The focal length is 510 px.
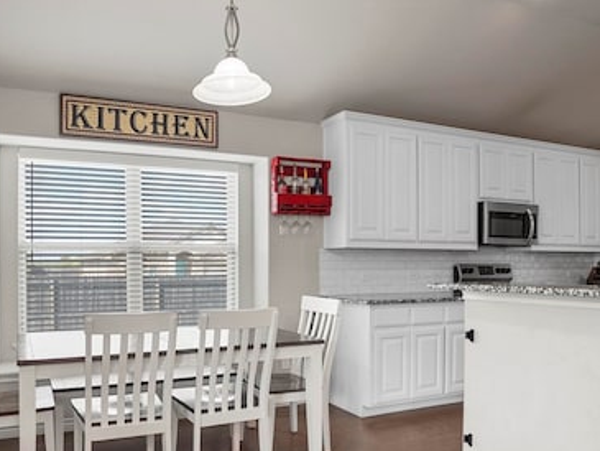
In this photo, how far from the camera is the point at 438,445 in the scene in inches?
136

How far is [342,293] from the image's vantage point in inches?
182

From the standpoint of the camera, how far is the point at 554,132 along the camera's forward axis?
586 centimetres

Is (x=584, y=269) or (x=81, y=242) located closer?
(x=81, y=242)

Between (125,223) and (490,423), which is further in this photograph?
(125,223)

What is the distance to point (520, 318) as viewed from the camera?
9.01 ft

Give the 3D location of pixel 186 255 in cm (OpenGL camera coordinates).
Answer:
(-96, -26, -414)

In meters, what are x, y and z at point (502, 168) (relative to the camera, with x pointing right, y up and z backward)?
(1.85, 0.51, -5.22)

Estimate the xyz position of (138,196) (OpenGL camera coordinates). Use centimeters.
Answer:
(-129, 23, -393)

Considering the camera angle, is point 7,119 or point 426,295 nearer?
point 7,119

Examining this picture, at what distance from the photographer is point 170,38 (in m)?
3.34

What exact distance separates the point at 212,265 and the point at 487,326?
2222 mm

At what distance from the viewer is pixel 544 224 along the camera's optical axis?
218 inches

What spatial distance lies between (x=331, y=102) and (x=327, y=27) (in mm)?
823

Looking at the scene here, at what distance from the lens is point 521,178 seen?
5.37 meters

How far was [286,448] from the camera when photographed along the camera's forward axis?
323 centimetres

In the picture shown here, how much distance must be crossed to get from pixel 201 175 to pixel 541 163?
135 inches

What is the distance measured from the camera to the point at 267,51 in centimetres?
368

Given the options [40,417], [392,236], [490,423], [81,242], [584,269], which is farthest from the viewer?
[584,269]

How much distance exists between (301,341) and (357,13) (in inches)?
86.5

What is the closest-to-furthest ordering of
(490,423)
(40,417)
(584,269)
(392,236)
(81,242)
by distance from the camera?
(40,417), (490,423), (81,242), (392,236), (584,269)

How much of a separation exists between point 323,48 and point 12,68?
2.13 meters

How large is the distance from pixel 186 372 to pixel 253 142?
1965 millimetres
